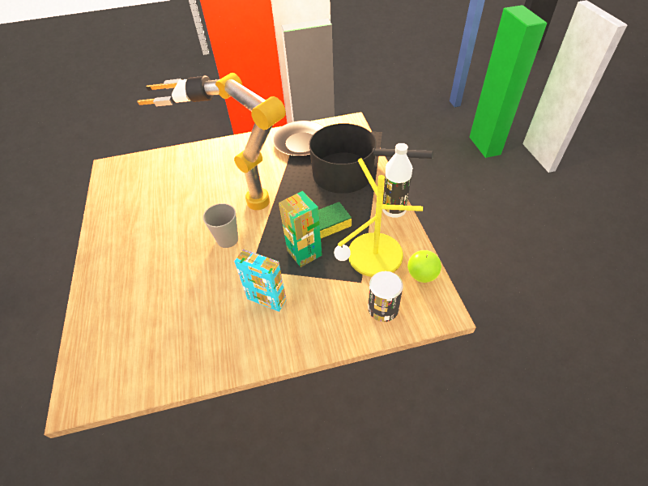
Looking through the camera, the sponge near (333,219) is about 3.8ft away.
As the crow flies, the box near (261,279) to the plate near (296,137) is 2.3ft.
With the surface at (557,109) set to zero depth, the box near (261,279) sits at -4.9ft.
